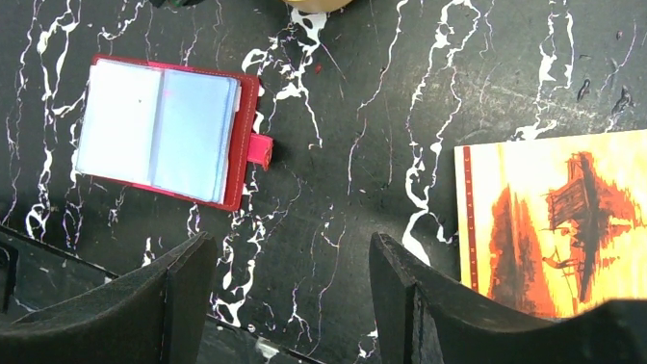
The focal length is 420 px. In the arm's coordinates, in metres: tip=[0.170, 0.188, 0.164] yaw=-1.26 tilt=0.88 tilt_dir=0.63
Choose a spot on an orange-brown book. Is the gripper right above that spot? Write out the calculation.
Orange-brown book: at (590, 208)
Spot straight below the gripper: (375, 208)
Offset right in the picture ≈ 0.126 m
Offset up in the picture ≈ 0.004 m
Picture right, in the arm's axes = (cos(yaw), sin(yaw)) = (cos(-1.26), sin(-1.26)) = (0.306, -0.952)
Picture up, in the arm's axes = (-sin(yaw), cos(yaw)) = (0.952, 0.306)
Move = offset right × picture right + offset up × picture up = 0.126 × (0.306, -0.952) + 0.004 × (0.952, 0.306) = (0.042, -0.119) m
New position = tip + move = (0.170, 0.188) + (0.042, -0.119) = (0.212, 0.069) m
Length of the move = √(0.042² + (-0.119)²) = 0.126 m
Lined up (within 0.02 m)? 0.126 ≥ 0.02, so no
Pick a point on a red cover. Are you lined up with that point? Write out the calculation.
Red cover: at (249, 82)
Spot straight below the gripper: (375, 208)
Offset right in the picture ≈ -0.093 m
Offset up in the picture ≈ 0.093 m
Picture right, in the arm's axes = (cos(yaw), sin(yaw)) = (cos(-1.26), sin(-1.26)) = (0.306, -0.952)
Picture up, in the arm's axes = (-sin(yaw), cos(yaw)) = (0.952, 0.306)
Move = offset right × picture right + offset up × picture up = -0.093 × (0.306, -0.952) + 0.093 × (0.952, 0.306) = (0.060, 0.117) m
New position = tip + move = (0.170, 0.188) + (0.060, 0.117) = (0.230, 0.305) m
Length of the move = √(0.060² + 0.117²) = 0.131 m
Lined up (within 0.02 m)? 0.131 ≥ 0.02, so no
